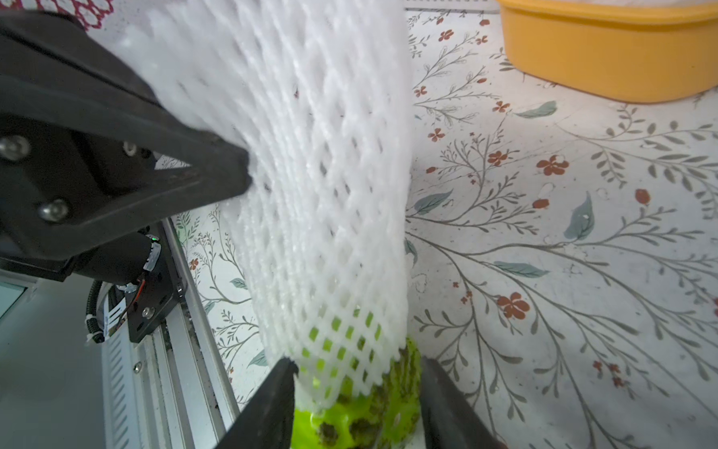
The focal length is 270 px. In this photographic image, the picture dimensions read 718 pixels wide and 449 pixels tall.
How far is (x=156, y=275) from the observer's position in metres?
0.327

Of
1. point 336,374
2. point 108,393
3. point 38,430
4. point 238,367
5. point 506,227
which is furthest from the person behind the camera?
point 38,430

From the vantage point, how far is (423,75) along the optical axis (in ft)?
0.951

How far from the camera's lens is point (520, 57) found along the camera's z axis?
218mm

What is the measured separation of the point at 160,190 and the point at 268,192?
0.109ft

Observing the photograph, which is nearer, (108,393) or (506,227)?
(506,227)

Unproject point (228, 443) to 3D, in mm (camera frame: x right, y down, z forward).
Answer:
(-29, 46, 61)

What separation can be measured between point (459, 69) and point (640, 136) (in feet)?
0.510

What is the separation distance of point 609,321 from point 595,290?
0.050 feet

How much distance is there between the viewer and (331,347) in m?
0.093

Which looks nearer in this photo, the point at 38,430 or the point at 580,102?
the point at 580,102

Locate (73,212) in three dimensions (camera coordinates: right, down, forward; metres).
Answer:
(-0.093, -0.004, 0.087)

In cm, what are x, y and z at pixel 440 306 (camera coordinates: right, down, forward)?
(5.4, 5.1, 18.0)

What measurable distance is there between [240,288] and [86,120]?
22.4 centimetres

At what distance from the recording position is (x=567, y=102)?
0.204 meters

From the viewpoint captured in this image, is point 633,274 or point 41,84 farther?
point 633,274

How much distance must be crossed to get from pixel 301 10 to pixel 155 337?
35.0cm

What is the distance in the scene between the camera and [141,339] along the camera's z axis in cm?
29.7

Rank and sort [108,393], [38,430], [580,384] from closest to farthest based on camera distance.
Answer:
1. [580,384]
2. [108,393]
3. [38,430]

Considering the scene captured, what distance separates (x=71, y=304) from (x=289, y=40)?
572 mm

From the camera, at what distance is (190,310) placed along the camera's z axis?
0.948 feet

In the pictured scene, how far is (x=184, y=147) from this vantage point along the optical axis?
0.256 ft

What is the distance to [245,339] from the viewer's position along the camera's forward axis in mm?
240
